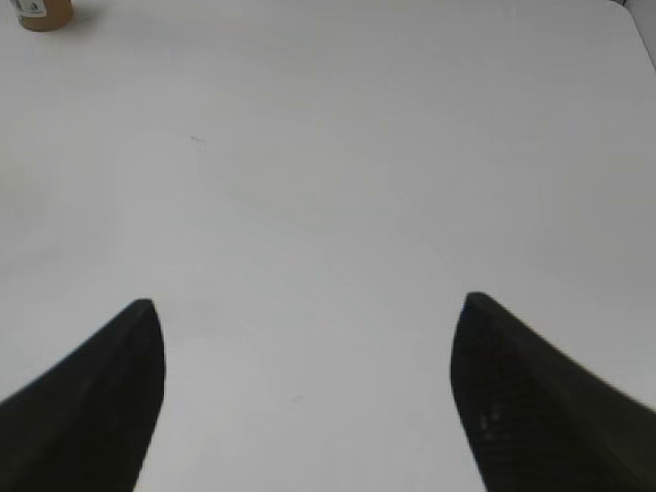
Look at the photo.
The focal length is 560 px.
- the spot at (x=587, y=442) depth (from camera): 2.9 inches
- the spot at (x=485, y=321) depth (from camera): 4.2 inches
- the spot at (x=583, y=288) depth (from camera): 14.8 inches
